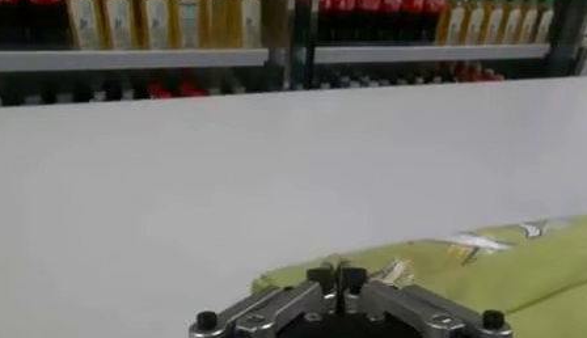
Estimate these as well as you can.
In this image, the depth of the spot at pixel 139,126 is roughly 47 centimeters.
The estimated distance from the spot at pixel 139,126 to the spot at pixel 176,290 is 25 centimeters.
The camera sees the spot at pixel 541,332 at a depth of 25 centimeters.
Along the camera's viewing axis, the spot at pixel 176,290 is 27 centimeters out.
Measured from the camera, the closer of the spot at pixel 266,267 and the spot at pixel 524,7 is the spot at pixel 266,267.
